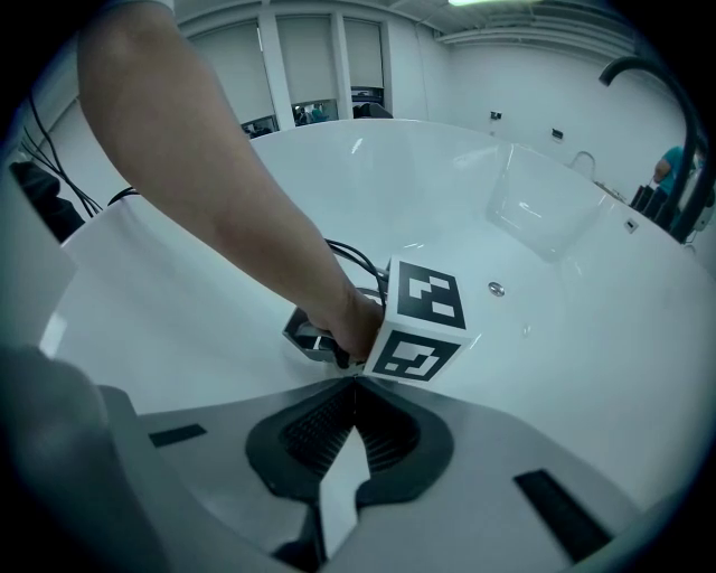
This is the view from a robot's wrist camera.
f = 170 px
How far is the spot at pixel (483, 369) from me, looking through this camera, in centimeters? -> The camera is 32.7 cm from the spot at pixel (483, 369).
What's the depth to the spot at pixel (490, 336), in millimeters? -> Roughly 386 mm from the viewpoint.
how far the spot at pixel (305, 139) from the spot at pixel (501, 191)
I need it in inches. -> About 38.0 in.
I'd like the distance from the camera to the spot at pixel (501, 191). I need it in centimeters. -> Somewhere near 65.1 cm.
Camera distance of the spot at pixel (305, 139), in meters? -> Roughly 0.302 m from the viewpoint.
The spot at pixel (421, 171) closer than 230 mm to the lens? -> no
